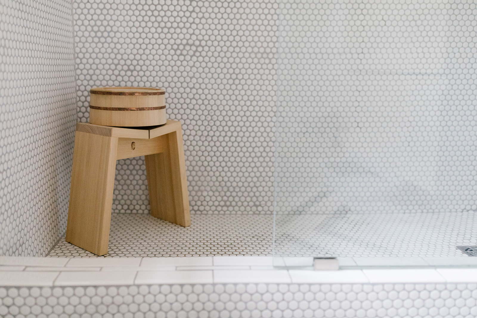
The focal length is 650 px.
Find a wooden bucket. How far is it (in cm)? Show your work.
Pixel: (127, 106)
Endpoints: (89, 106), (165, 107)
Span in pixels = √((165 − 89)² + (107 − 106)²) = 76 px
Physical span ≈ 21.5 cm
Depth = focal length × physical span / span in pixels = 650 × 21.5 / 76 = 183.9 cm
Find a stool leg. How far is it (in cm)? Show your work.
Pixel: (92, 191)
Endpoints: (88, 250), (95, 134)
Span in pixels = √((95 − 88)² + (250 − 134)²) = 116 px
Physical span ≈ 32.7 cm
Depth = focal length × physical span / span in pixels = 650 × 32.7 / 116 = 183.2 cm
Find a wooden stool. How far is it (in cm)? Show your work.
Pixel: (102, 178)
Endpoints: (68, 215), (182, 140)
Span in pixels = √((182 − 68)² + (215 − 140)²) = 136 px
Physical span ≈ 39.2 cm
Depth = focal length × physical span / span in pixels = 650 × 39.2 / 136 = 187.4 cm
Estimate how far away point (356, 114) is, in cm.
156.8
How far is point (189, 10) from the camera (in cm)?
209.3
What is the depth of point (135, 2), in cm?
207.8
